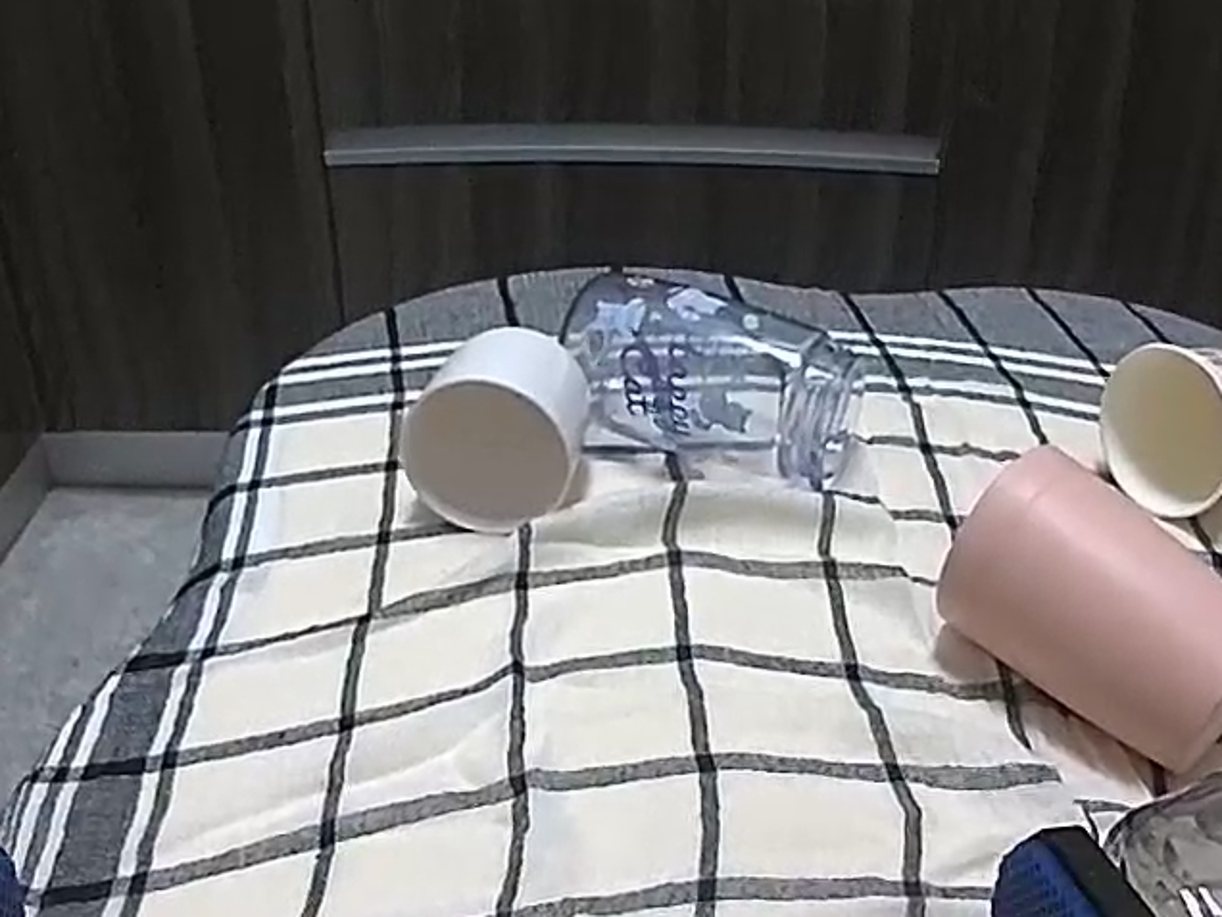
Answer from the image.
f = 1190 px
How far does the white cup seen at x=494, y=435 lie from the point of view of this shot? Tell me briefly. -> I'd estimate 44.9 cm.
How far does the pink cup seen at x=1059, y=573 lie from the point of view of this shot? Tell me briefly. -> I'd estimate 35.1 cm.
How far does the paper cup seen at x=1188, y=418 lie from the point of view of this shot? Tell me briefly. -> I'd estimate 44.1 cm.
Measured side to side, is the white cup seen at x=494, y=435 larger than 16 cm? Yes or no? -> no
